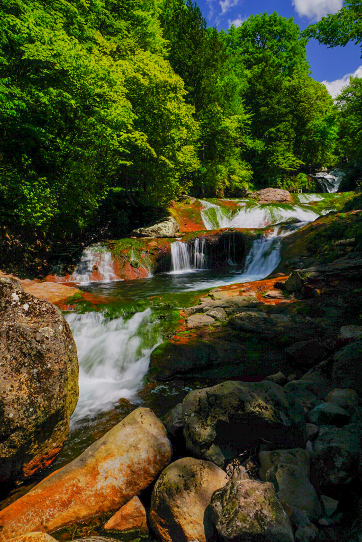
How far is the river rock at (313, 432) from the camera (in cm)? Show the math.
Edge pixels: (311, 423), (311, 441)
Actual size ~ 17.3 cm
Size in pixels = 441 - 423 = 18 px
Focal length ~ 260 px
Distance = focal length * actual size / size in pixels = 260 * 17.3 / 18 = 249.9 cm
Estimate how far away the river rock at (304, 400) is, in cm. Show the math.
Edge pixels: (294, 390), (311, 409)
Actual size ~ 29.9 cm
Size in pixels = sqrt((311 - 294)**2 + (409 - 390)**2) = 25 px
Distance = focal length * actual size / size in pixels = 260 * 29.9 / 25 = 311.0 cm
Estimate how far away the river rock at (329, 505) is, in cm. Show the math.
Edge pixels: (327, 496), (327, 516)
Actual size ~ 16.0 cm
Size in pixels = 516 - 496 = 20 px
Distance = focal length * actual size / size in pixels = 260 * 16.0 / 20 = 208.0 cm
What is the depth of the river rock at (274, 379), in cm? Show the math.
Edge pixels: (267, 376), (286, 383)
Actual size ~ 28.8 cm
Size in pixels = sqrt((286 - 267)**2 + (383 - 376)**2) = 20 px
Distance = focal length * actual size / size in pixels = 260 * 28.8 / 20 = 374.4 cm
